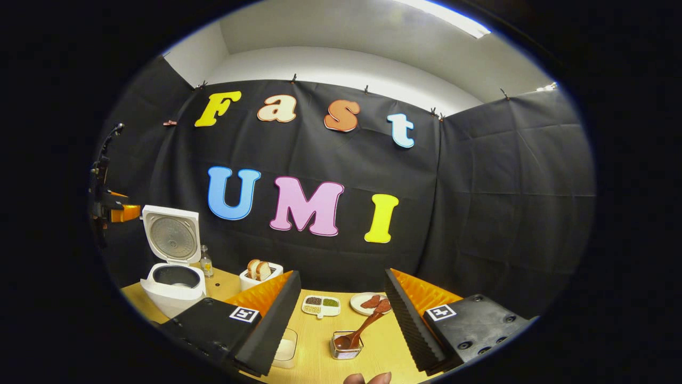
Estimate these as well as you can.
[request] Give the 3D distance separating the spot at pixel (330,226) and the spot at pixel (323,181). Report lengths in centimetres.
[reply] ~27.1 centimetres.
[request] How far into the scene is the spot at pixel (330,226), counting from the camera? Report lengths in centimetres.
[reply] ~87.5 centimetres.
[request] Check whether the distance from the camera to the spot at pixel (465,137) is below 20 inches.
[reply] No.
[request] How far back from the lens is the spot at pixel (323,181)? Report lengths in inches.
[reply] ~34.9 inches.
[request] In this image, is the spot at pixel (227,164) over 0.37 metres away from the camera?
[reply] Yes.
